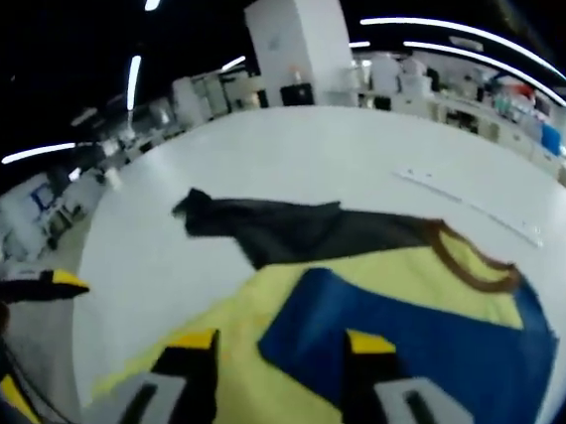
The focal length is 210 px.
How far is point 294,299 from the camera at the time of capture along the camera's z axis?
154mm

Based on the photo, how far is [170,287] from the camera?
7.80 inches

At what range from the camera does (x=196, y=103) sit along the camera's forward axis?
181.71 inches

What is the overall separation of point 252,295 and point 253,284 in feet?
0.04

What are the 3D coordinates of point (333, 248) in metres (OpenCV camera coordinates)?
(0.051, 0.037, 0.205)

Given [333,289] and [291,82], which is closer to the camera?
[333,289]

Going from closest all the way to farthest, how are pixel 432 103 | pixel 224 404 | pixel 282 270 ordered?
pixel 224 404, pixel 282 270, pixel 432 103

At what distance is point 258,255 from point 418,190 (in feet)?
0.82

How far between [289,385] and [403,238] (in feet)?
0.59

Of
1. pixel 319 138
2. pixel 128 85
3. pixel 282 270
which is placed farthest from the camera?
pixel 128 85

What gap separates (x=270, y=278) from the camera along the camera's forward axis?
0.577 ft

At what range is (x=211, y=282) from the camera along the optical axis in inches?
7.65

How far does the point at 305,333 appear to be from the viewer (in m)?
0.13

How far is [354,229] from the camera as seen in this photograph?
0.22m

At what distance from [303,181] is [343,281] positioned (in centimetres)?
20.7

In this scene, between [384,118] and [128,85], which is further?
[128,85]

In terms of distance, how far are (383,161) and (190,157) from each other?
1.990 ft

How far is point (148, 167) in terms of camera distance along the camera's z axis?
2.615 feet

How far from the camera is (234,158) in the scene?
1.677 ft

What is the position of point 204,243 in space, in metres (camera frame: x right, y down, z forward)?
(-0.100, 0.039, 0.249)

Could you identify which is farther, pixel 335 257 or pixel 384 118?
pixel 384 118

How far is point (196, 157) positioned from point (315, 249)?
580 millimetres

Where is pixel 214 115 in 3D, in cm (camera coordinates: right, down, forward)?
(-177.7, -262.3, 496.9)
